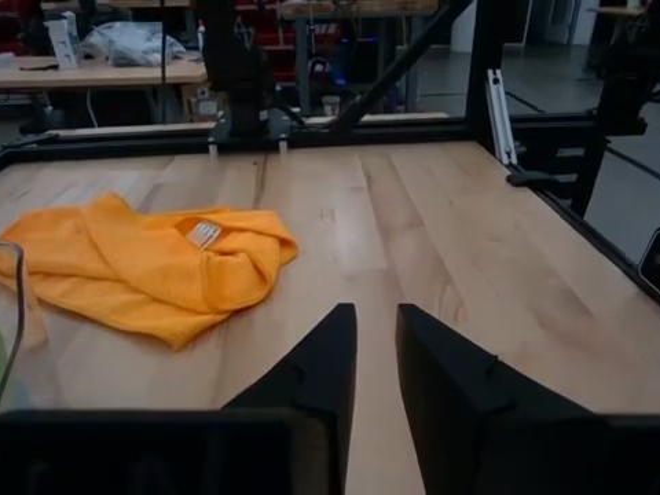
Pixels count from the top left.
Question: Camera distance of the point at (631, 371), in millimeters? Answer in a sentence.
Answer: The range from the camera to the point at (631, 371) is 281 mm.

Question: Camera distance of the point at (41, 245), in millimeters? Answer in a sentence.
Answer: The range from the camera to the point at (41, 245) is 429 mm.

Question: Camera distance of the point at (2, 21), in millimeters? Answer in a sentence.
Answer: The range from the camera to the point at (2, 21) is 3292 mm.

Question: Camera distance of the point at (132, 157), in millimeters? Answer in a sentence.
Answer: The range from the camera to the point at (132, 157) is 682 mm.

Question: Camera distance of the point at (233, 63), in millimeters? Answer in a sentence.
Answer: The range from the camera to the point at (233, 63) is 627 mm.

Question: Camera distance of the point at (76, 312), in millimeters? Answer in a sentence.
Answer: The range from the camera to the point at (76, 312) is 355 mm.

